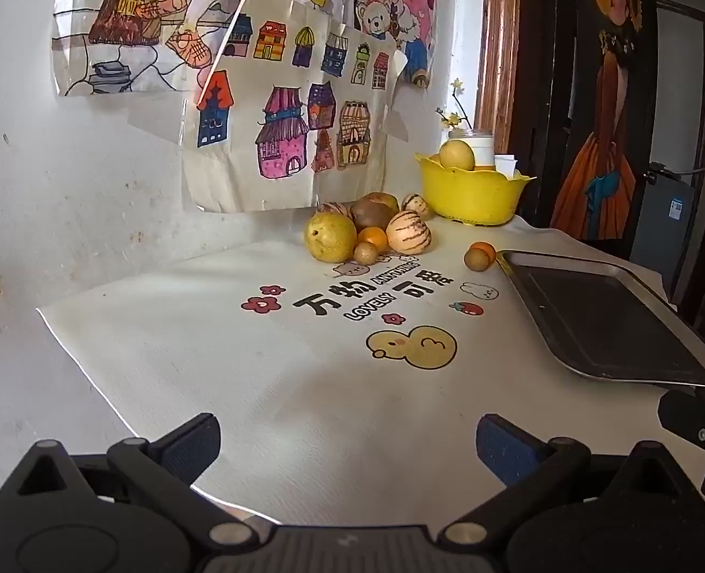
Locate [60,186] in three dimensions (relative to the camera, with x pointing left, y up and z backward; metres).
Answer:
(0.246, 0.091, -0.268)

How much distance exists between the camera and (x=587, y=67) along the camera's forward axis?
87.8cm

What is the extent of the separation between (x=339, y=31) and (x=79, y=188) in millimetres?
380

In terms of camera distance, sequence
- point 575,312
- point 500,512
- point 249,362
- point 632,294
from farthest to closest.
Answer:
point 632,294 > point 575,312 > point 249,362 > point 500,512

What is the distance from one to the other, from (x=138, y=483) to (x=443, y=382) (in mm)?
207

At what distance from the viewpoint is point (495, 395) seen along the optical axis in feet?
0.779

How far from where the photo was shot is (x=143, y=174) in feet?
1.097

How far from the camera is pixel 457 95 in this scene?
2.449 ft

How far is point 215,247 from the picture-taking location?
1.404ft

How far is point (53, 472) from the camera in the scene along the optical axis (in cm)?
6.8

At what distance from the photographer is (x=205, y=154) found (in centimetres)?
38.1

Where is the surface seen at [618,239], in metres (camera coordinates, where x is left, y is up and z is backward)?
(-1.025, 0.204, -1.304)

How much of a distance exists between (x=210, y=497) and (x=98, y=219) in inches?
10.99

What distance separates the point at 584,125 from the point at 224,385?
1.167m

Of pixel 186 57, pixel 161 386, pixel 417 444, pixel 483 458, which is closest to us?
pixel 483 458

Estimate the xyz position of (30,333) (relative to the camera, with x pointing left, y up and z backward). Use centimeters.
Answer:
(26.1, -3.2, -24.7)

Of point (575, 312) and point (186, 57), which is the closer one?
point (186, 57)

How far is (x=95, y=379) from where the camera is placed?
0.209 meters

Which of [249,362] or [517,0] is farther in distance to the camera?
[517,0]

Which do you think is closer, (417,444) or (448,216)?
(417,444)

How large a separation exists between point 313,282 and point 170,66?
0.843 ft

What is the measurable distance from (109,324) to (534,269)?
1.549 feet

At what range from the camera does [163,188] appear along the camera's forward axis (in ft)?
1.170
